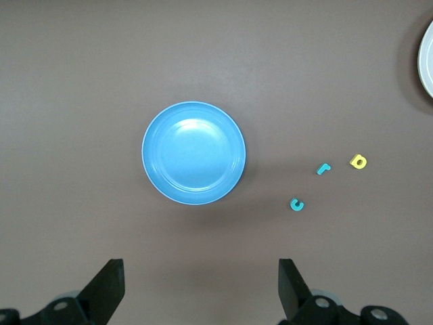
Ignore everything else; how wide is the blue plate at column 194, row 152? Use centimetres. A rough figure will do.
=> I'd estimate 20 cm.
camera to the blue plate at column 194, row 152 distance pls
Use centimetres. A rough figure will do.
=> Depth: 51 cm.
